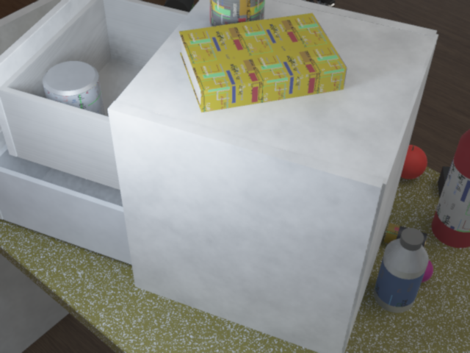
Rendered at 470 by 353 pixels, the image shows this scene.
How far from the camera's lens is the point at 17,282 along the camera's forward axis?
5.492 feet

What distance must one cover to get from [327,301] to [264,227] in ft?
0.454

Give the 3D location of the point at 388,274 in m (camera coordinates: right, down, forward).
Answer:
(0.215, 0.138, 0.957)

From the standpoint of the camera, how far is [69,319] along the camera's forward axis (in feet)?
6.249

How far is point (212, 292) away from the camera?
3.135ft

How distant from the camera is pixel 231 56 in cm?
80.0

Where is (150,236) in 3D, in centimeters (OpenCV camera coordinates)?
(-11.5, 8.1, 92.2)

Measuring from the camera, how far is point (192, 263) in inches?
36.50

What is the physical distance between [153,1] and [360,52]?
7.721ft

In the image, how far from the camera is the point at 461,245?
3.558 ft

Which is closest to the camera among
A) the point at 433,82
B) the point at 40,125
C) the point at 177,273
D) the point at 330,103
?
the point at 330,103

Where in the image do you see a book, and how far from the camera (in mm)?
(261,62), 793 mm

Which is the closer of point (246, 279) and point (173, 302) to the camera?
point (246, 279)

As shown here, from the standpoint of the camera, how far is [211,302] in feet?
3.200

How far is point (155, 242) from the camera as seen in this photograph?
92.7cm

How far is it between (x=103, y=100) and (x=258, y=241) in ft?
1.204

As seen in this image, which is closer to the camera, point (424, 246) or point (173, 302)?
point (173, 302)

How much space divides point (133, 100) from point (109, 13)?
1.056ft
